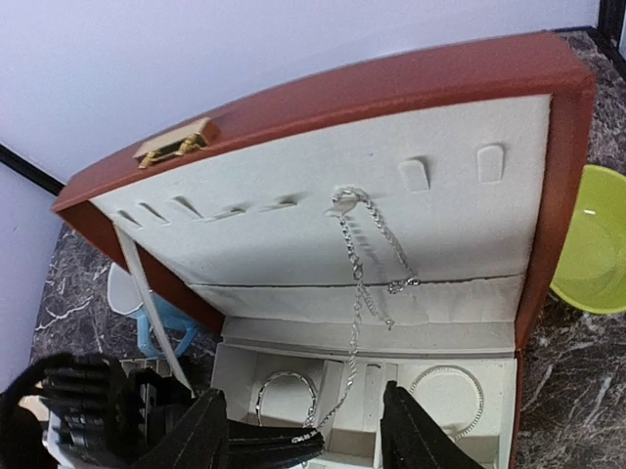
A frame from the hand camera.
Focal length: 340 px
Between the green bowl seen at [592, 243] and the red-brown box seen at [391, 88], the distance is 248 mm.
Behind the red-brown box seen at [391, 88], at a greater camera distance, sits the spot at [25, 244], by 566 mm.
Comparing the spot at [209, 71] and the green bowl seen at [592, 243], the more distant object is the spot at [209, 71].
Measured from the camera, the spot at [436, 380] is 225 mm away.
As the crow flies, the spot at [86, 15] to the spot at [209, 71] is 216 mm.
